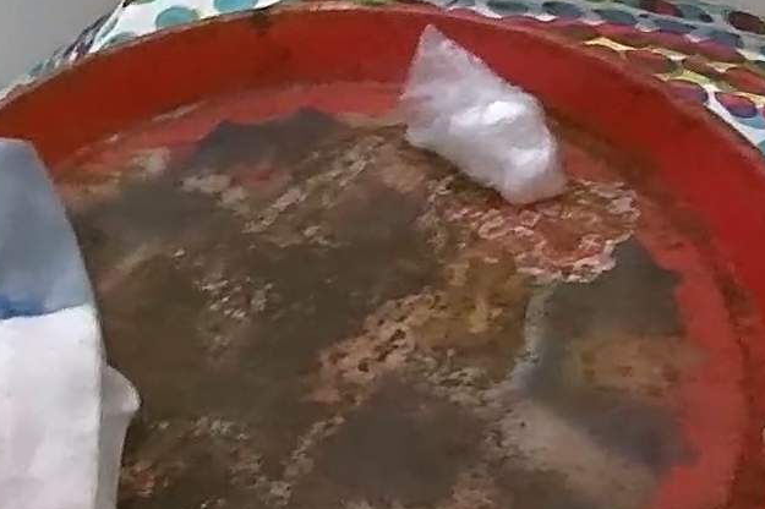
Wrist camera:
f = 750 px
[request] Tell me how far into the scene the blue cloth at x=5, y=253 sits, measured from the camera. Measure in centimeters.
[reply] 20.9 cm
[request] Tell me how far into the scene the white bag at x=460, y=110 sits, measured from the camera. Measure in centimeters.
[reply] 26.5 cm
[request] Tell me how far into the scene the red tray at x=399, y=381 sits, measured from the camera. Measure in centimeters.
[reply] 21.7 cm
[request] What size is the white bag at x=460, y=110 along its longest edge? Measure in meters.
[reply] 0.072 m
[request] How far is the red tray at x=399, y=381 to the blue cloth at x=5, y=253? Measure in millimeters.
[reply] 127 mm
